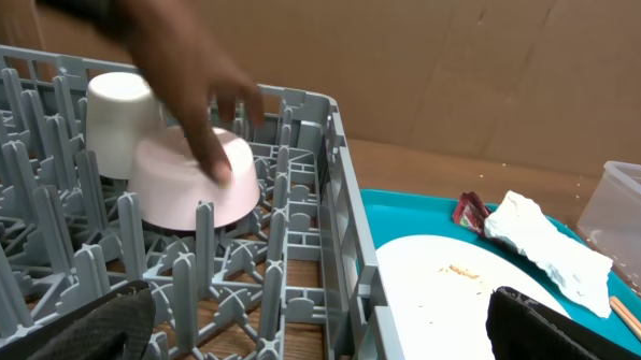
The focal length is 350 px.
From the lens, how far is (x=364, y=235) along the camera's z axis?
0.228 meters

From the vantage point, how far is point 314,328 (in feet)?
0.907

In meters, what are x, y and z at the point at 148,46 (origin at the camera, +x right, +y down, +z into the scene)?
(-0.108, -0.084, 0.217)

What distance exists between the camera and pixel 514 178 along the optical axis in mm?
593

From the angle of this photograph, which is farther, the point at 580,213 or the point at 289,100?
the point at 580,213

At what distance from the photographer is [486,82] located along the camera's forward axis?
1.861 feet

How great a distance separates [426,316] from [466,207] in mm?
191

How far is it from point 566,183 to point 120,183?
0.690 metres

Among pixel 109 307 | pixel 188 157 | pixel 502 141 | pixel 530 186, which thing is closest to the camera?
pixel 109 307

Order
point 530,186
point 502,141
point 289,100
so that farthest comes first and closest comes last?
point 502,141 → point 530,186 → point 289,100

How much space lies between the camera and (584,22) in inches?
20.38

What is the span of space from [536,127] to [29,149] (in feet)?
2.454

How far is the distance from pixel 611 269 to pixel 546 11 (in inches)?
14.59

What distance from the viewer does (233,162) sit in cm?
29.9

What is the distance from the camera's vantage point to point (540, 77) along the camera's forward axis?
562mm

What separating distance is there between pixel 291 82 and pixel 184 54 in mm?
358

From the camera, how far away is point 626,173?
1.458 feet

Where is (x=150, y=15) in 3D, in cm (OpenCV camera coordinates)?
(-10.3, -9.9, 20.9)

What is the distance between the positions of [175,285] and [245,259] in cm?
8.7

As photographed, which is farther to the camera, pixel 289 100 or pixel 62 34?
pixel 62 34

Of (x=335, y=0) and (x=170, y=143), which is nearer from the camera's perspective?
(x=170, y=143)

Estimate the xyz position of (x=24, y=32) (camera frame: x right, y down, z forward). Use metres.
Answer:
(-0.484, -0.241, 0.565)

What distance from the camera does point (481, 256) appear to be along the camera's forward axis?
14.00 inches
